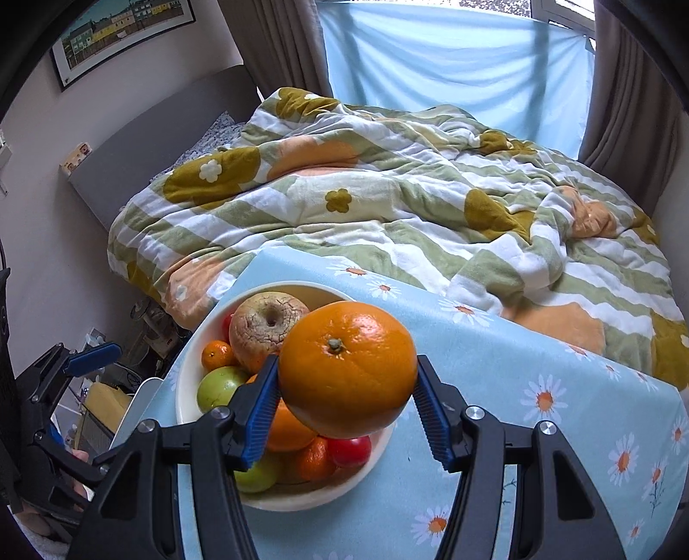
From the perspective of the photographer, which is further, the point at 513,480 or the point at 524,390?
the point at 524,390

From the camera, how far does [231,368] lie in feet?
0.64

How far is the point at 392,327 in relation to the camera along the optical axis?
0.10 m

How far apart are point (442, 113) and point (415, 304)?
3.260 feet

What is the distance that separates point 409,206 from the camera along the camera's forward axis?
57.8 cm

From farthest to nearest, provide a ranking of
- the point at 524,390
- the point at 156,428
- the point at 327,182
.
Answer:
the point at 327,182, the point at 524,390, the point at 156,428

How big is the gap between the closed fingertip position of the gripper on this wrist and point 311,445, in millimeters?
79

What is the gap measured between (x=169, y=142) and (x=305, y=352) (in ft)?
4.18

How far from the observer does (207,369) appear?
0.692 feet

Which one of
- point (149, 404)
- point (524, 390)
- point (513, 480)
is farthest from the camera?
point (149, 404)

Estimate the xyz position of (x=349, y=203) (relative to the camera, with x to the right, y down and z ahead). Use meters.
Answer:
(0.012, -0.213, 0.599)

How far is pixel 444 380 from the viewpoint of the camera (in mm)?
207

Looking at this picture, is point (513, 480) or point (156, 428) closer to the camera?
point (156, 428)

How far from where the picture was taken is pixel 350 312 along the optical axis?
10.2 cm

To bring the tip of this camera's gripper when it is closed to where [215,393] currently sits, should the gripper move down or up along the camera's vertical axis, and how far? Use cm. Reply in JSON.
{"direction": "down", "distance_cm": 3.8}

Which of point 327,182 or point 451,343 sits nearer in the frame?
point 451,343

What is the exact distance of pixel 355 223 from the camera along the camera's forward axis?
1.935 feet

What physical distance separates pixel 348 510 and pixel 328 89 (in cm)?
150.5

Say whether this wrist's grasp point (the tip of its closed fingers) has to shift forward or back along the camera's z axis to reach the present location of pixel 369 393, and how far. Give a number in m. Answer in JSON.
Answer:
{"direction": "back", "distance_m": 0.045}

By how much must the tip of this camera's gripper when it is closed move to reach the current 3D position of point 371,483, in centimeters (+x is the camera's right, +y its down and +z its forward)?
(2.0, 11.3, 4.0)

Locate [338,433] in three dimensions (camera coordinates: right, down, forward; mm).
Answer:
(-3, 52, 90)

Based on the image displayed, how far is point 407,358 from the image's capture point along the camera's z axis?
0.310ft

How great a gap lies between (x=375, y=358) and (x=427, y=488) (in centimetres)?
15.7

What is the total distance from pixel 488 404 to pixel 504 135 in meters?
1.00

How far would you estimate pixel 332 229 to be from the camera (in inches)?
23.64

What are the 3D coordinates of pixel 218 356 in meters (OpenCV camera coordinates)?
(-0.112, 0.056, 0.212)

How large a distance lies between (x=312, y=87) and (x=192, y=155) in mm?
686
